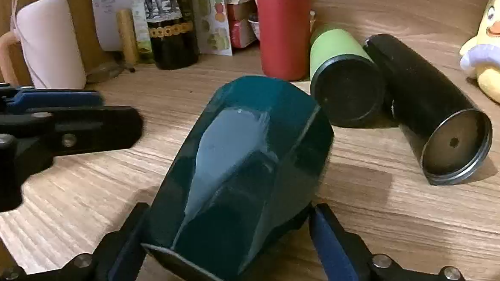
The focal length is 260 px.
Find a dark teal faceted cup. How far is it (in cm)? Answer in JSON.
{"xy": [244, 174], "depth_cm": 9.0}
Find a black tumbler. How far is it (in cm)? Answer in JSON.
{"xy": [432, 115], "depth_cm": 13.0}
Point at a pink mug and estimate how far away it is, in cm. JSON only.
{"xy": [47, 46], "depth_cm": 26.9}
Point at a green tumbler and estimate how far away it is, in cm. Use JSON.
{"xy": [346, 85], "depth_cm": 19.1}
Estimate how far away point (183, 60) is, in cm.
36.8
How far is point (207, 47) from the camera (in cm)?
41.6
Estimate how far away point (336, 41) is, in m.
0.22
